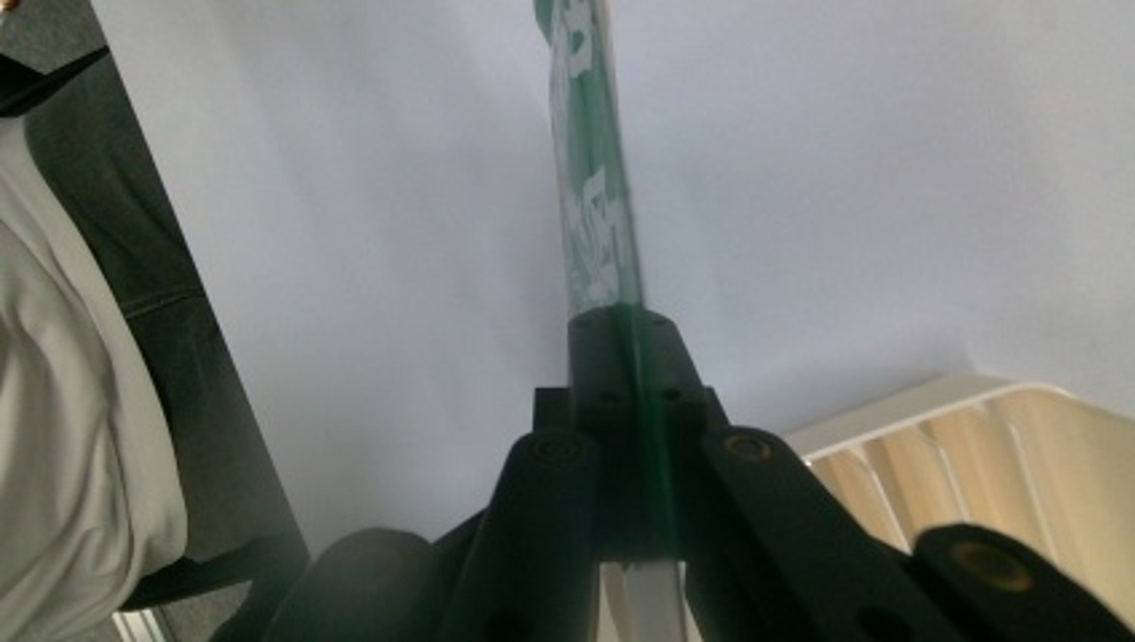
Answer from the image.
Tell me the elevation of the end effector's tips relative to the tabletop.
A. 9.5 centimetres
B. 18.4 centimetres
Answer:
B.
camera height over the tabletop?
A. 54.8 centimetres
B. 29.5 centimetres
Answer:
B.
